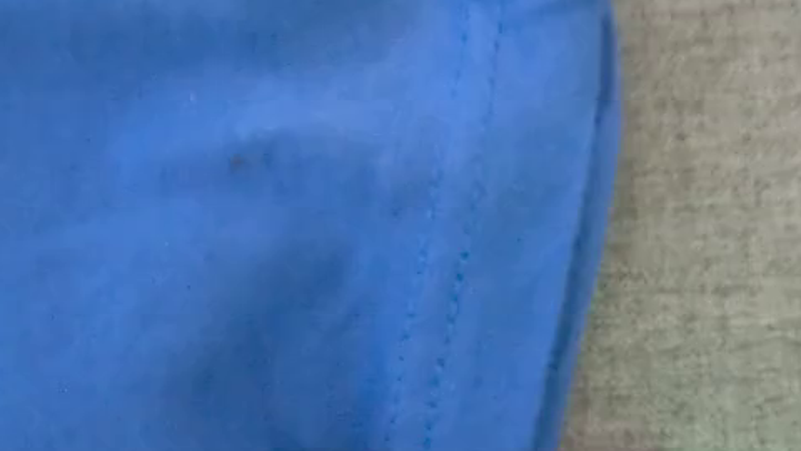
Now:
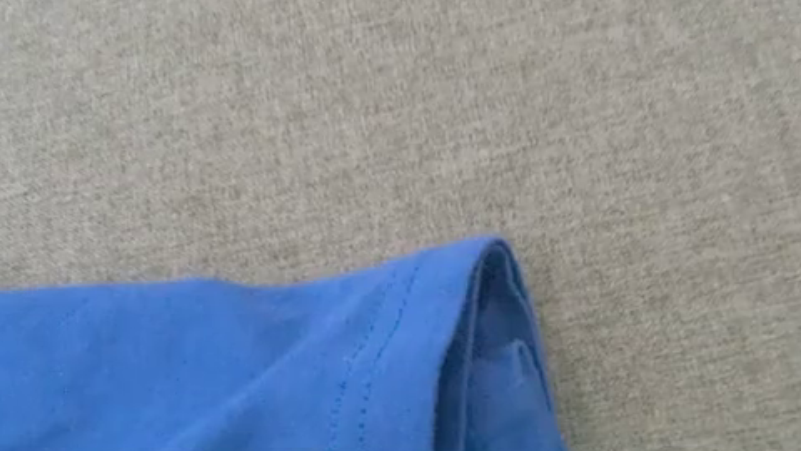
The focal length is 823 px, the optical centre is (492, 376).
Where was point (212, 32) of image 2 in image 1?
out of view
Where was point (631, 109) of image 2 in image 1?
out of view
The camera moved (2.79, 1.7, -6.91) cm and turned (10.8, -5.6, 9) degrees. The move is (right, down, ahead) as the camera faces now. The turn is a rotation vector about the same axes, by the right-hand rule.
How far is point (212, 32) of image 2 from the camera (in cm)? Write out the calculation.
In image 1: out of view, so can't triangulate
Estimated depth: about 20.7 cm
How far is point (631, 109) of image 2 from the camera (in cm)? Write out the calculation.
In image 1: out of view, so can't triangulate
Estimated depth: about 17.9 cm
